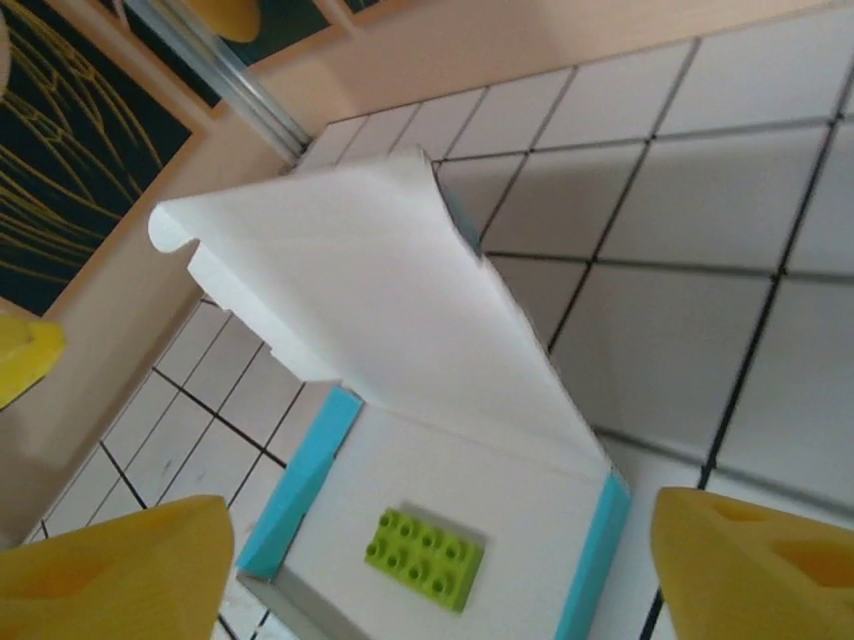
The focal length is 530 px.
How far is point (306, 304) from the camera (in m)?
0.26
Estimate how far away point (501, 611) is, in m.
0.24
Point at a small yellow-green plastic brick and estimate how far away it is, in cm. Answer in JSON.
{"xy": [424, 560], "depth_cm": 26.4}
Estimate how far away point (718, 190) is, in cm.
29.3
